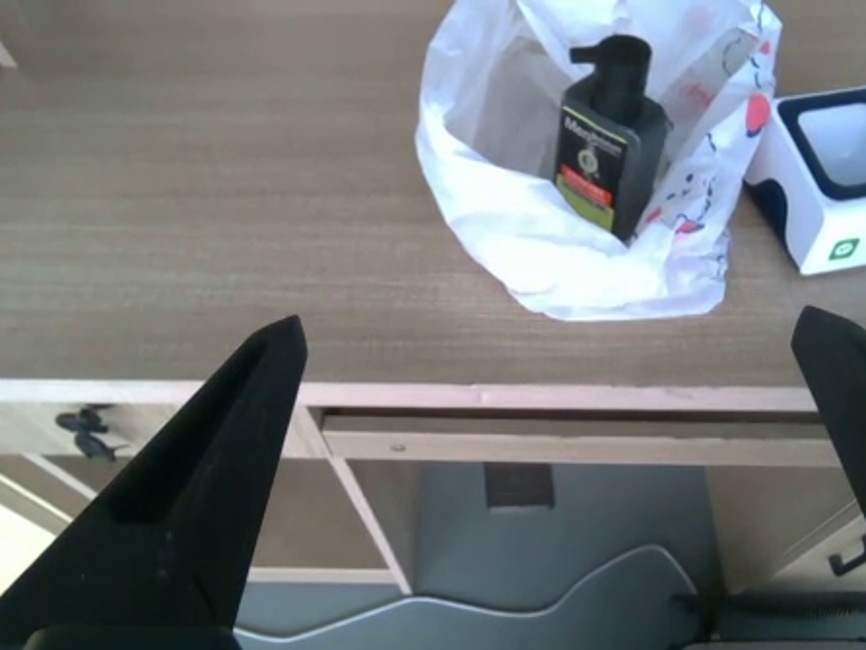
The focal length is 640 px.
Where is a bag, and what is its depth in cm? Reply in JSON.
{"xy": [546, 214], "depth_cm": 36.0}
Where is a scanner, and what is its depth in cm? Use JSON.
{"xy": [853, 175], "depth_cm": 40.0}
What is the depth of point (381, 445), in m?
0.492
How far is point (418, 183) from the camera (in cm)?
47.5
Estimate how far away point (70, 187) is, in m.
0.473
